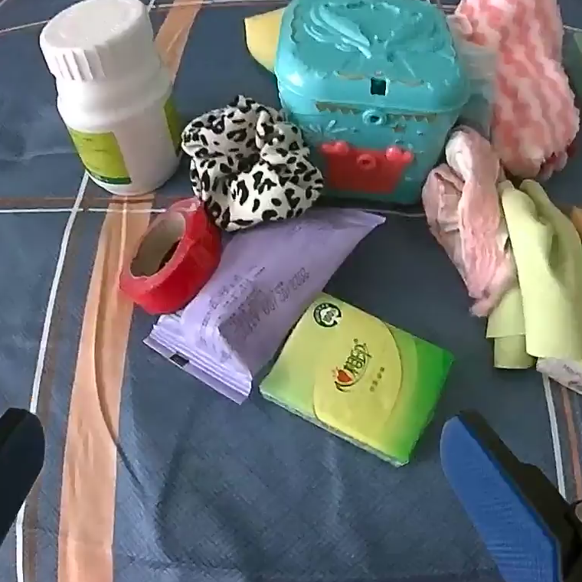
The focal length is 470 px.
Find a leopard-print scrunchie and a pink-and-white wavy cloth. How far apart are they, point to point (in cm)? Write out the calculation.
Leopard-print scrunchie: at (250, 163), depth ≈ 19.7 cm
Pink-and-white wavy cloth: at (522, 60), depth ≈ 20.4 cm
Difference in the image plane ≈ 16.6 cm
Depth difference = 20.4 - 19.7 = 0.7 cm
Distance = √(difference in the image plane² + depth difference²) = √(16.6² + 0.7²) = 16.6 cm
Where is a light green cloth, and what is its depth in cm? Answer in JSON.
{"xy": [545, 282], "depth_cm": 14.3}
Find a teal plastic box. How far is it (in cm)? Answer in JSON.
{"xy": [369, 75], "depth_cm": 16.3}
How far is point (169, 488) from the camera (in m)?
0.175
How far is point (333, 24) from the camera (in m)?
0.175
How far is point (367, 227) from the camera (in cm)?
18.7
